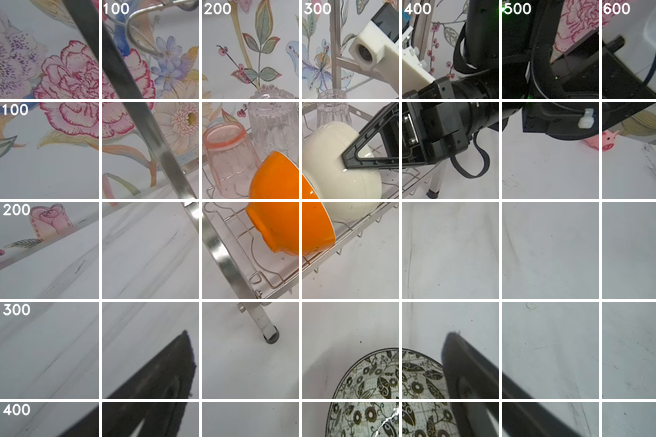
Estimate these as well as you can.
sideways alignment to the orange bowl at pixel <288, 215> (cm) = 2.4 to the left
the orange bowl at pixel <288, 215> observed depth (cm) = 23.8
